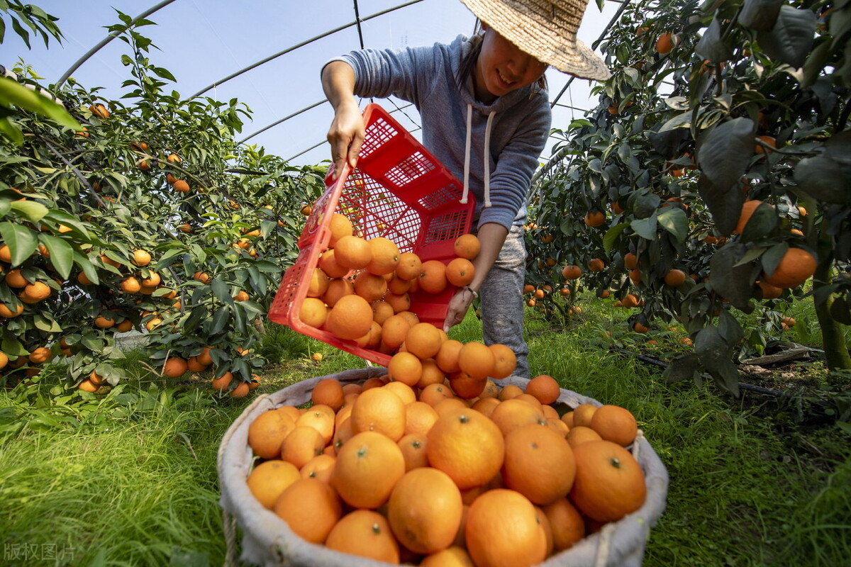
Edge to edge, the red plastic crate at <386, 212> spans 13.0in.
